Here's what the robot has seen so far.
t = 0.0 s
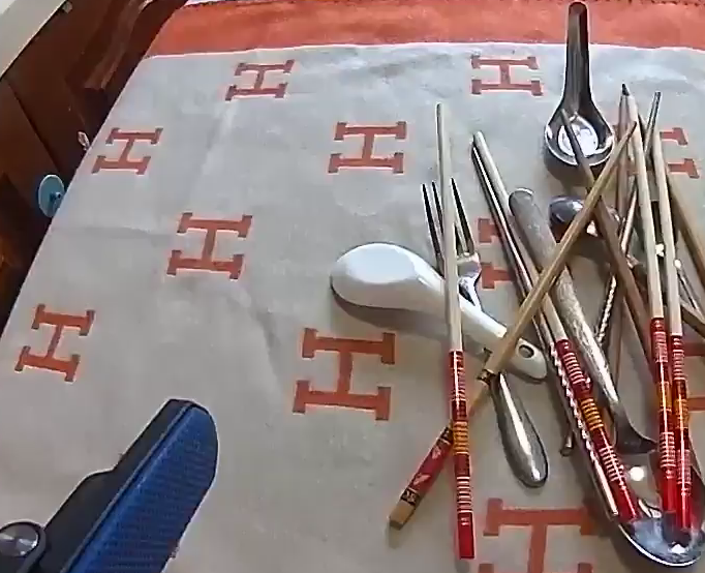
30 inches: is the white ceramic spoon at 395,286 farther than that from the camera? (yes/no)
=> no
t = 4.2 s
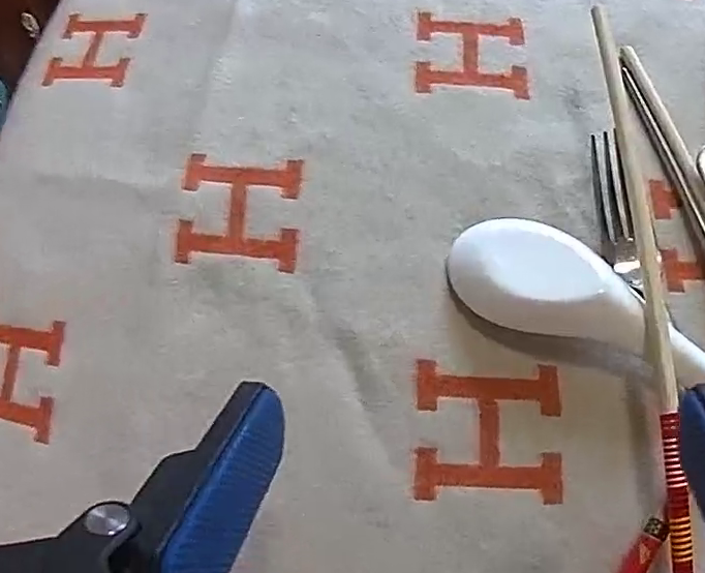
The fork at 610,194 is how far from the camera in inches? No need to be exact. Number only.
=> 8
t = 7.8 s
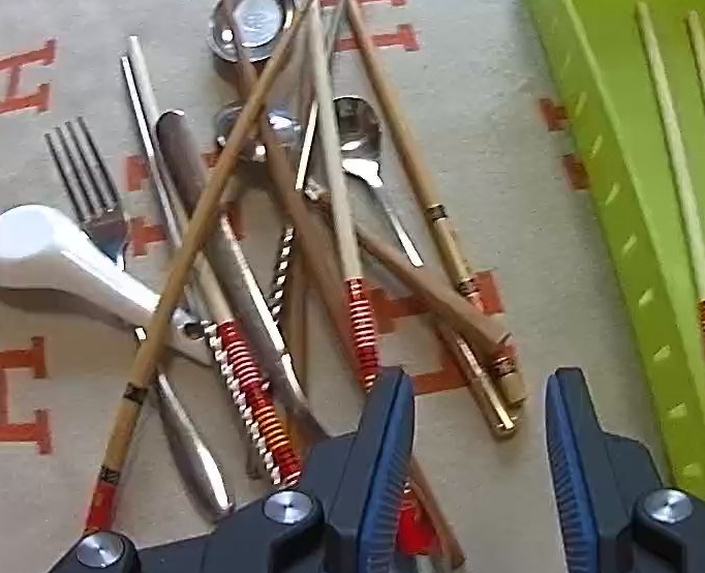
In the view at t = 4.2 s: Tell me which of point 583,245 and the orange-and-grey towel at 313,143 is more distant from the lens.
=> orange-and-grey towel at 313,143
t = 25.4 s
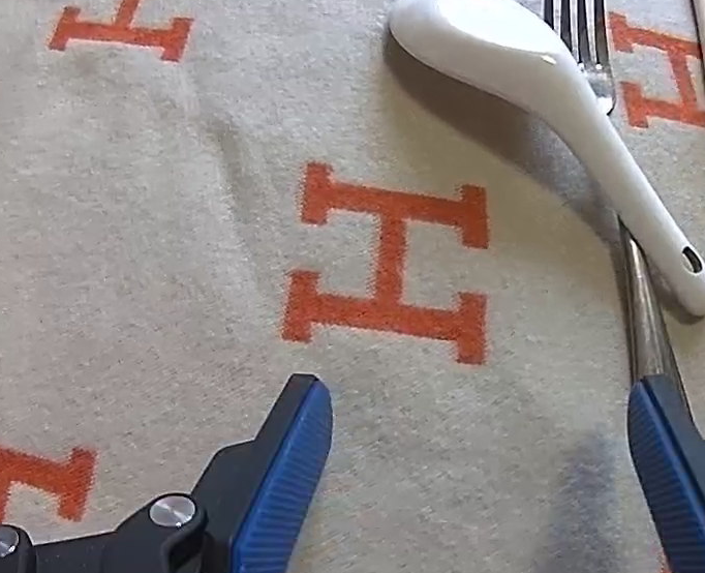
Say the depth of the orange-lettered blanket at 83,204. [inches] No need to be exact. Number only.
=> 6
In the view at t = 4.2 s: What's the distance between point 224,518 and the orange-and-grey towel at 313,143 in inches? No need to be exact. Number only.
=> 7
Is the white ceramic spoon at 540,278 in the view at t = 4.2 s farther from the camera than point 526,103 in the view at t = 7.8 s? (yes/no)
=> no
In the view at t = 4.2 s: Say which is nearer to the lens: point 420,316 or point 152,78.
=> point 420,316
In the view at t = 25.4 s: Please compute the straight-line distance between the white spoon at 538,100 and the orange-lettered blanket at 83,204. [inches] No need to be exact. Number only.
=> 5
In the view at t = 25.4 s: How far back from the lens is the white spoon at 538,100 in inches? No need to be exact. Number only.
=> 6
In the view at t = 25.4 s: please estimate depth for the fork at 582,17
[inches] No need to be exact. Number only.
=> 7
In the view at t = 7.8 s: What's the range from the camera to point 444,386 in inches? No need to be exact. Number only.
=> 9
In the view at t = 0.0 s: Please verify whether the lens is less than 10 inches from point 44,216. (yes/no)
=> no
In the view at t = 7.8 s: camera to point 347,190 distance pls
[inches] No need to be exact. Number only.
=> 9
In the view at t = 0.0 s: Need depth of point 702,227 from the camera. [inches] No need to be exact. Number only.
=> 12
